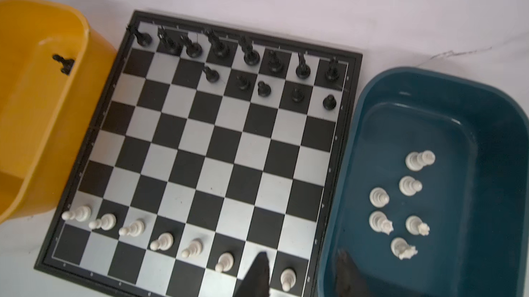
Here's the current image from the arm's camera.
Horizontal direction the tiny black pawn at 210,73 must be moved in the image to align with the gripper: right.
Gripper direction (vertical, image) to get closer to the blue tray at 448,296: down.
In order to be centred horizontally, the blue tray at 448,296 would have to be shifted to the left.
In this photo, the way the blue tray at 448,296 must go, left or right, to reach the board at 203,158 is left.
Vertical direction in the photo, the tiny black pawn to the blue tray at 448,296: down.
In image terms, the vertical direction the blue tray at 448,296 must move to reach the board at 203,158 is up.
